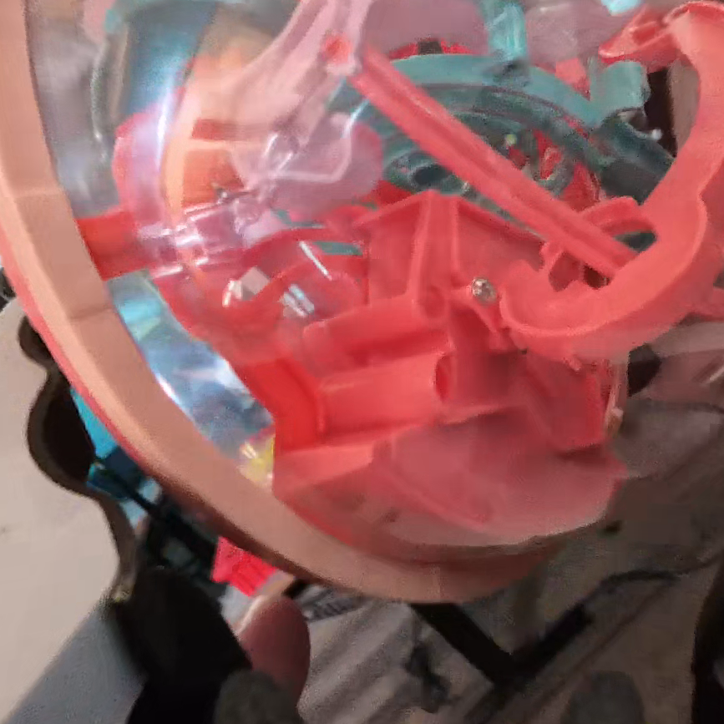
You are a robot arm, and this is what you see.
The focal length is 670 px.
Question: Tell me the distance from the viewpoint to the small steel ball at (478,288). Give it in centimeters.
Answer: 8.4 centimeters

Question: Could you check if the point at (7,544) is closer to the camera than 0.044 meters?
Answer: no

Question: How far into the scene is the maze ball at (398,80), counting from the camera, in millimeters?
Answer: 82 millimeters

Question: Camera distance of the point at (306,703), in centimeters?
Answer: 277.1 centimeters

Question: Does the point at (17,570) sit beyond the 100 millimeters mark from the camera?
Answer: no

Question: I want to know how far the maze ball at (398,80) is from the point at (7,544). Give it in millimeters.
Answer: 69 millimeters

